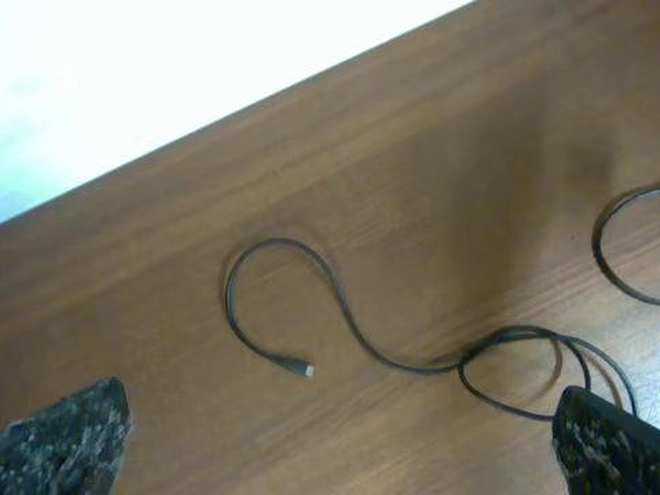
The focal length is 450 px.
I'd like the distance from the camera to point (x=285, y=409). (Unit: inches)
Roughly 19.5 in from the viewpoint.

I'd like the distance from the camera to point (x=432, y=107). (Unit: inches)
Roughly 23.2 in from the viewpoint.

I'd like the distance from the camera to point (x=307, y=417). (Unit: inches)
Roughly 19.3 in from the viewpoint.

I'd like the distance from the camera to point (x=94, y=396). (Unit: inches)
Roughly 3.3 in from the viewpoint.

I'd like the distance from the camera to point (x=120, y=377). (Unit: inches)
Roughly 20.6 in from the viewpoint.

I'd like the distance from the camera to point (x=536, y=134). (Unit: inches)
Roughly 22.2 in from the viewpoint.

